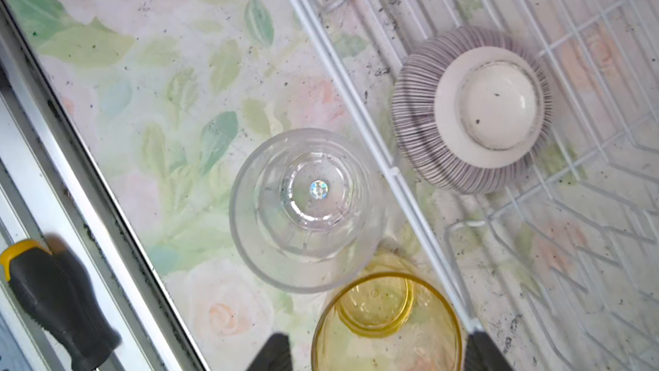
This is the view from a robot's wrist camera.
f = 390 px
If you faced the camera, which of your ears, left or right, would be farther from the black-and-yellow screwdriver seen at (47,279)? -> left
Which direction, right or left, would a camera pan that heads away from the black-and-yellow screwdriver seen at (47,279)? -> right
